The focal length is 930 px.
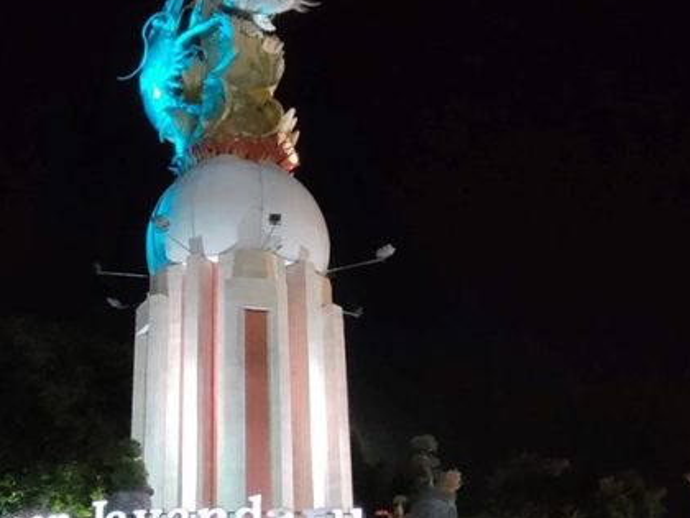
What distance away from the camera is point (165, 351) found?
94.4 feet

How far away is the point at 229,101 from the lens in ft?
106

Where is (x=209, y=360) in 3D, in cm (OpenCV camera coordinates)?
(-424, 312, 2824)

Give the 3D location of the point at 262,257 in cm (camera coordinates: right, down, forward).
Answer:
(-274, -5, 2964)

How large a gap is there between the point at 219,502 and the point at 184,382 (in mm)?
4008

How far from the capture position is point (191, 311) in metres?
28.9

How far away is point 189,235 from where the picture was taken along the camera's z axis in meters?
30.2

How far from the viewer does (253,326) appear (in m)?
28.7

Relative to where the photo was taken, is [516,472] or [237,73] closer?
[237,73]

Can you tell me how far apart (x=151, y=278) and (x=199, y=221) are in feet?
8.32

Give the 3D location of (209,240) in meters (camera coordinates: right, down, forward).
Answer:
(-4.49, -0.60, 30.05)

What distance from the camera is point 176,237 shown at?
3049 cm

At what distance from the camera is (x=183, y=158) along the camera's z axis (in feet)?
107

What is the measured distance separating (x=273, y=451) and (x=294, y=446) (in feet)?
2.69

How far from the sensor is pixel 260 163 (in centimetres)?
3182

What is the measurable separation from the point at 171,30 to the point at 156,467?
1595 centimetres

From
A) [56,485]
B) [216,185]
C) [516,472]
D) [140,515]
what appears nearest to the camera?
[140,515]

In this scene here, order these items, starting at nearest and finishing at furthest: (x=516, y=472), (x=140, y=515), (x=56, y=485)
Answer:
(x=140, y=515) < (x=56, y=485) < (x=516, y=472)

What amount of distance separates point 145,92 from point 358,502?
21837mm

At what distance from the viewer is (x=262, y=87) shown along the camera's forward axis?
3292cm

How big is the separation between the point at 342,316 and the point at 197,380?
5.98 m

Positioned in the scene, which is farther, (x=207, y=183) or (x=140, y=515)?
(x=207, y=183)

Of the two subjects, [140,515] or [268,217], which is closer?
[140,515]
